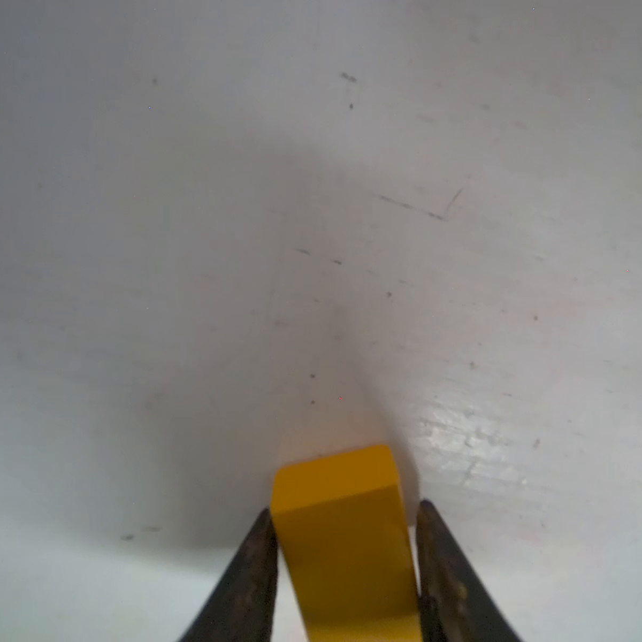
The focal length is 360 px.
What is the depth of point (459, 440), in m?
0.090
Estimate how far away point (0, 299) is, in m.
0.074
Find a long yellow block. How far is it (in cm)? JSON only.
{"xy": [337, 498], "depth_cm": 7.5}
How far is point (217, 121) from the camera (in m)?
0.069
